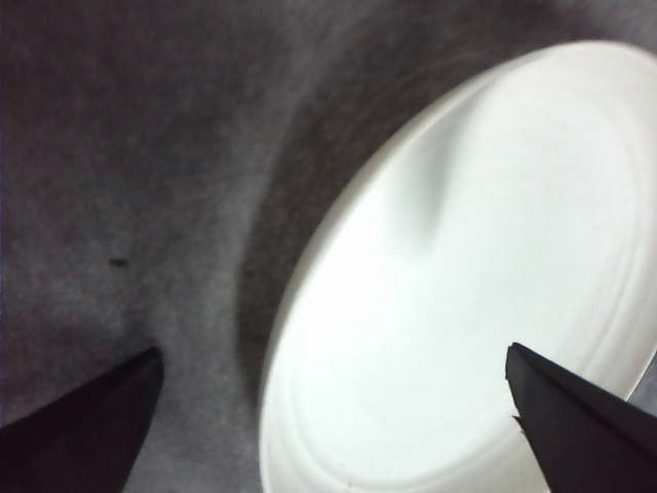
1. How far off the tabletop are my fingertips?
~27 millimeters
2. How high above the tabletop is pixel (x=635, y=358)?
~18 millimeters
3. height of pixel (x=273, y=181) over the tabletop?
~0 millimeters
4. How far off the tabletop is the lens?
~115 millimeters
